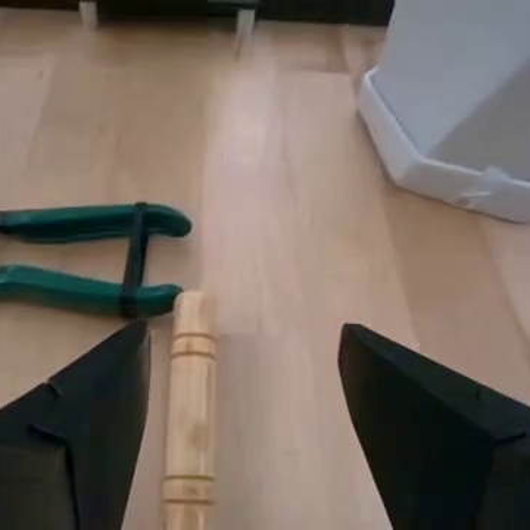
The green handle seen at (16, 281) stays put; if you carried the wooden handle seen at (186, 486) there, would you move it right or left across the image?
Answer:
left
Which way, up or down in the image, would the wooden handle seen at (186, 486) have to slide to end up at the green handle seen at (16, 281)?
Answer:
up
